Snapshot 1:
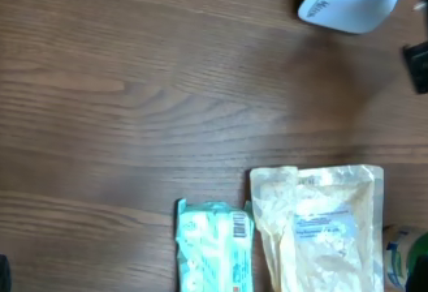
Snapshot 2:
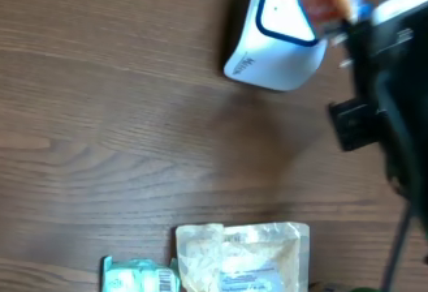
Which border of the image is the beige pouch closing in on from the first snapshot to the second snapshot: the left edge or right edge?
Left edge
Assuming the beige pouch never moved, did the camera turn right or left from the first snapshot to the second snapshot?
Right
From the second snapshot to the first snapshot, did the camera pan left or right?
Left
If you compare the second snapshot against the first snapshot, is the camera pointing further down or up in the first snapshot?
Down
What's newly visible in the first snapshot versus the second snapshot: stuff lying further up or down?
Down
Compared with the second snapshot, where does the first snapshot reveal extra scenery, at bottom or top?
Bottom
